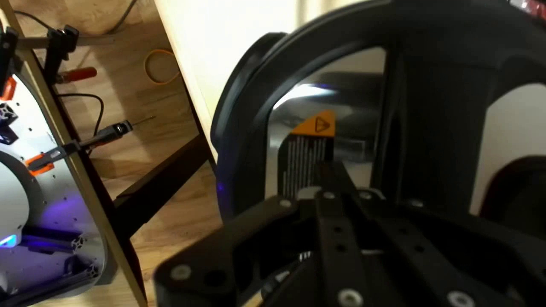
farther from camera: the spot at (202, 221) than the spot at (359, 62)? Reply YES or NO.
YES
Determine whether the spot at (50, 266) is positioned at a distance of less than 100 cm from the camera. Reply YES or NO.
YES
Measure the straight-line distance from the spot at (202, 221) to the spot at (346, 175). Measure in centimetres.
145.1 cm
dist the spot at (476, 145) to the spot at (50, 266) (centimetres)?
67.3 cm
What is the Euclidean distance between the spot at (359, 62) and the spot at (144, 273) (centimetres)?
181.9 cm
